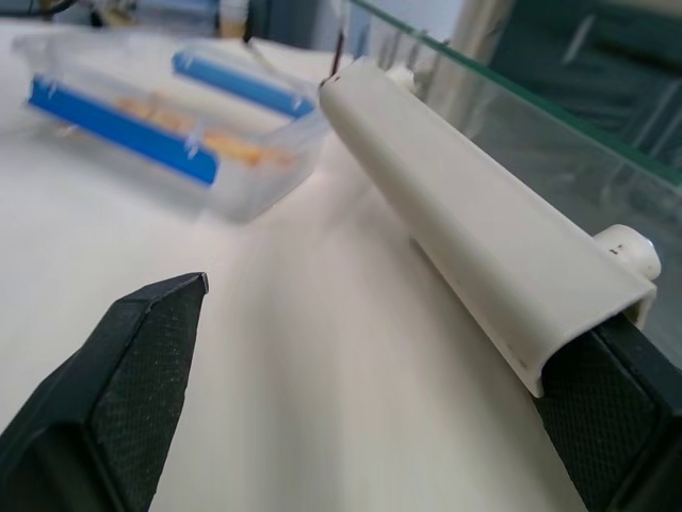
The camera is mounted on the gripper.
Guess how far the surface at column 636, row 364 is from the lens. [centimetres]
6.1 cm
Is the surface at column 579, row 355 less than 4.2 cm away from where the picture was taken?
no
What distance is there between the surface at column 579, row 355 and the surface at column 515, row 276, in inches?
0.7 in
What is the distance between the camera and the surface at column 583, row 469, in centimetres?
6.8 cm
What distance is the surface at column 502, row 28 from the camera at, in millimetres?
225 mm
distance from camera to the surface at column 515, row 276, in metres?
0.080 m
